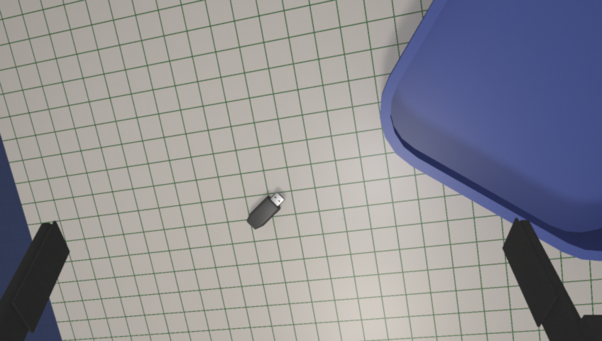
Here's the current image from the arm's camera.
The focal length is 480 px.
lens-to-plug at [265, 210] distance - 32.4 cm.
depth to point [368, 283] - 33.0 cm.
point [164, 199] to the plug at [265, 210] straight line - 7.7 cm.
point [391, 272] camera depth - 32.5 cm.
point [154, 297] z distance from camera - 36.2 cm.
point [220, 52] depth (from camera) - 31.2 cm.
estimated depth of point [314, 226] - 32.7 cm.
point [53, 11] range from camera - 32.6 cm.
